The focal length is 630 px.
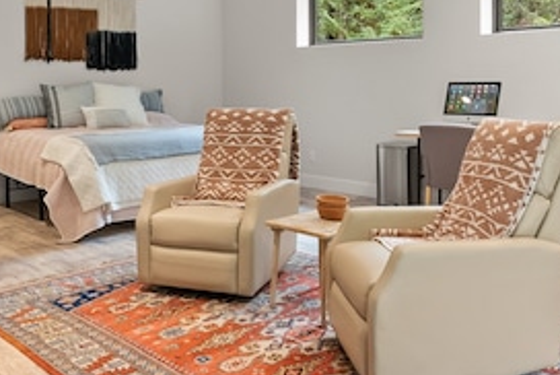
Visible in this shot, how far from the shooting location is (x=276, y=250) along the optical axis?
3.10m

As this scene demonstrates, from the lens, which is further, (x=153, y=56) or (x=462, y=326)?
(x=153, y=56)

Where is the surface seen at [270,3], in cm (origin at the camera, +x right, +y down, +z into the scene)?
(-10, -205, 673)

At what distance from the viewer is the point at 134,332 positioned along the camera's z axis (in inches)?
116

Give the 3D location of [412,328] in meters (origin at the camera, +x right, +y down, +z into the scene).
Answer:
(0.45, 0.46, 2.17)

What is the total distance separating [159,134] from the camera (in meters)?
4.97

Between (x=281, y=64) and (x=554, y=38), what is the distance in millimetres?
3061

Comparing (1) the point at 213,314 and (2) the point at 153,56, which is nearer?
(1) the point at 213,314

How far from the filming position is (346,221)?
8.80 feet

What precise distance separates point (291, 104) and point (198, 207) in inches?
136

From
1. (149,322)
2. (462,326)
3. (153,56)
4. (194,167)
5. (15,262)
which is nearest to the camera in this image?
(462,326)

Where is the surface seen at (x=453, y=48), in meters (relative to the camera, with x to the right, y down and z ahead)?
(1.47, -1.18, 5.10)

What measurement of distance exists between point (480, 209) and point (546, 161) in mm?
306

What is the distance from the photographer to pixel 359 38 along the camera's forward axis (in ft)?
20.1

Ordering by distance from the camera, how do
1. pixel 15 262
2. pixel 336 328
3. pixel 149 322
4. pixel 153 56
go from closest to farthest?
pixel 336 328, pixel 149 322, pixel 15 262, pixel 153 56

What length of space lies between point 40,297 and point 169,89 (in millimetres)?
4009

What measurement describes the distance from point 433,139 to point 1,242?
306 cm

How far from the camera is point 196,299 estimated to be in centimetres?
333

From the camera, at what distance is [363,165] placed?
6028 millimetres

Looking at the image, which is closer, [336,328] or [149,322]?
[336,328]

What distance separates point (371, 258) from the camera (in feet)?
7.88

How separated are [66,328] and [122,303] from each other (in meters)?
0.34

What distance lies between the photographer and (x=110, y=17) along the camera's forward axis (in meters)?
6.43
